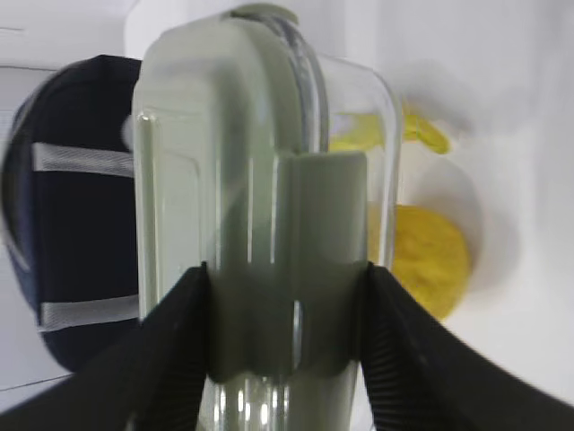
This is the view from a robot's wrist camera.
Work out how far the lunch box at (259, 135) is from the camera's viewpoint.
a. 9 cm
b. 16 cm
a
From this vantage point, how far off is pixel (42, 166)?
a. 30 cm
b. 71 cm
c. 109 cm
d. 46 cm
a
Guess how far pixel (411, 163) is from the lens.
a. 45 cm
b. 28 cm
b
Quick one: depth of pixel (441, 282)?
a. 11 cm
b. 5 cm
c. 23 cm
c
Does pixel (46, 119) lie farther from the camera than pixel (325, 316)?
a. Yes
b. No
a
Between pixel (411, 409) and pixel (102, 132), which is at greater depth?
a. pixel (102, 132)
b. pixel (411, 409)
a
